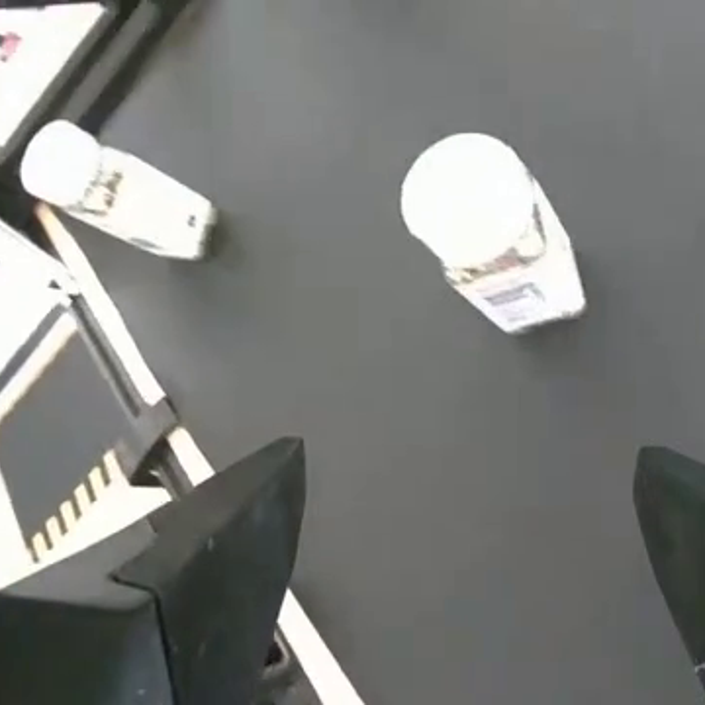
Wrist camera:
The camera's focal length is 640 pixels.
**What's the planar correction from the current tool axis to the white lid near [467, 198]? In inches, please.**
It's 0.3 in to the right and 1.1 in up.

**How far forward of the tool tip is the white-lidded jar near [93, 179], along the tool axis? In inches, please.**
Roughly 10.7 in ahead of the tips.

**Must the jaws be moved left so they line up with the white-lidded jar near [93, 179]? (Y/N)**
Y

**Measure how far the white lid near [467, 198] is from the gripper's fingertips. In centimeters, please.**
13.8 cm away.

